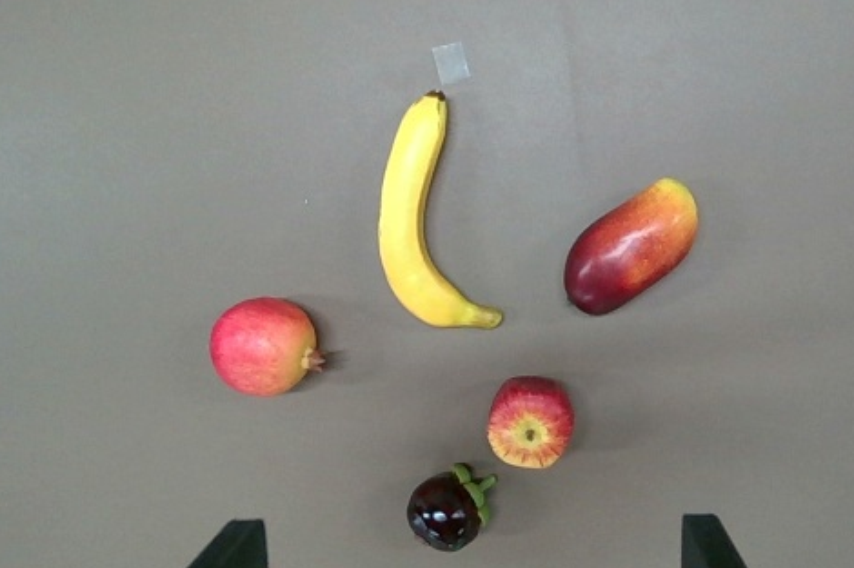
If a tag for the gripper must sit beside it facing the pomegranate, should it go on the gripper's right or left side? left
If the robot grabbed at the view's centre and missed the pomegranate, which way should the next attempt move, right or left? left
